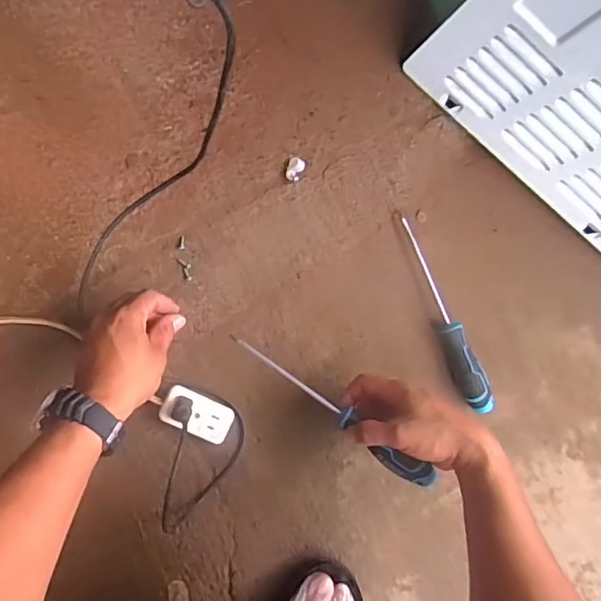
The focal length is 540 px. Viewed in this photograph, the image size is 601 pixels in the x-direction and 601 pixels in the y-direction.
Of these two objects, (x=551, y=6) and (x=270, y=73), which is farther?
(x=270, y=73)

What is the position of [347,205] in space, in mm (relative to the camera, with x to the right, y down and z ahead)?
(52, -113, 654)

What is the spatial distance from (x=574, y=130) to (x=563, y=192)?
3.74 inches

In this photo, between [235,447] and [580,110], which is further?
[235,447]

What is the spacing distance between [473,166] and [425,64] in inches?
5.41

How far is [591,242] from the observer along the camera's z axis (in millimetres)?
715

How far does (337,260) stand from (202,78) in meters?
0.26

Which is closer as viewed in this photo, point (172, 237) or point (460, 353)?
point (172, 237)

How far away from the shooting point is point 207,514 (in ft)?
2.04

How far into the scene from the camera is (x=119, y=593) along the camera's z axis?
2.210 feet

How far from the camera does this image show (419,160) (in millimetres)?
665

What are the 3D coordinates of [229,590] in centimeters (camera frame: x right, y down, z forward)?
(-8.4, 33.9, 62.3)

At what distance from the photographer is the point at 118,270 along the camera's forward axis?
0.58 metres

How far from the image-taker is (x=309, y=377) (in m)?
0.66

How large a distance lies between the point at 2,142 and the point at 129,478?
0.40 metres

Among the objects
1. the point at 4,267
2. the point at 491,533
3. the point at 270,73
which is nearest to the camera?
the point at 491,533

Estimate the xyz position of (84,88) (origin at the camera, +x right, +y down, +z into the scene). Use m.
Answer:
(-0.245, -0.238, 0.589)

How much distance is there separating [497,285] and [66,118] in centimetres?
54.4

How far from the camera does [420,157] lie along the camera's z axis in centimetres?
66.5

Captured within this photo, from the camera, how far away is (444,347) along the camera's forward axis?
26.74 inches

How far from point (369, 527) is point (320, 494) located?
0.243ft

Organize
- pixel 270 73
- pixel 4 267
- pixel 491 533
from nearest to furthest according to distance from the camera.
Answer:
pixel 491 533 → pixel 4 267 → pixel 270 73

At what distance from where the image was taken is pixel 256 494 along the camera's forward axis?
2.094 ft
